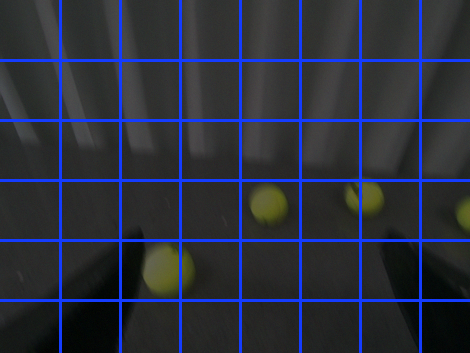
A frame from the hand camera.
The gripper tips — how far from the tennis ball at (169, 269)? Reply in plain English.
29.4cm from the fingertips.
